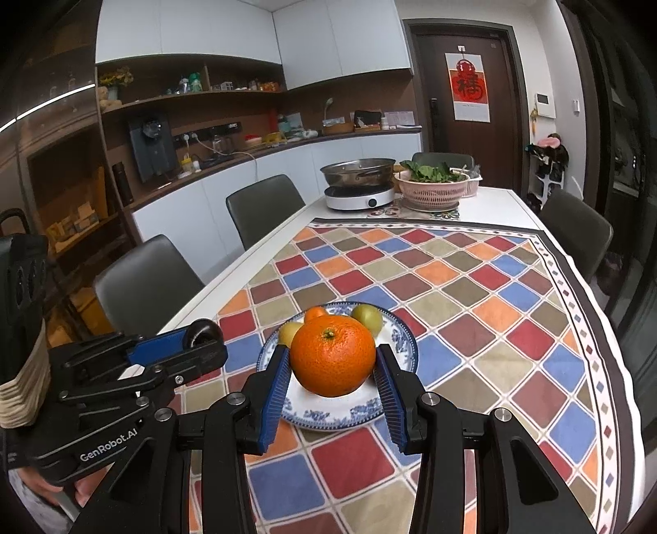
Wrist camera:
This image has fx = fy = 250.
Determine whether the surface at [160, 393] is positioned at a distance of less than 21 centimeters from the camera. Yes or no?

yes

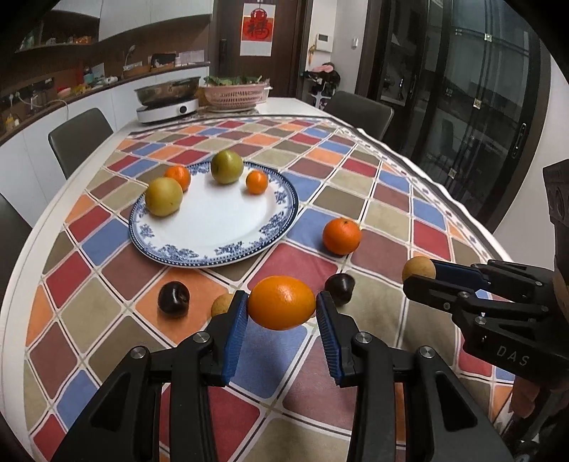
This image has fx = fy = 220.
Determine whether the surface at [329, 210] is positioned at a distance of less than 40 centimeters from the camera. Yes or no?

yes

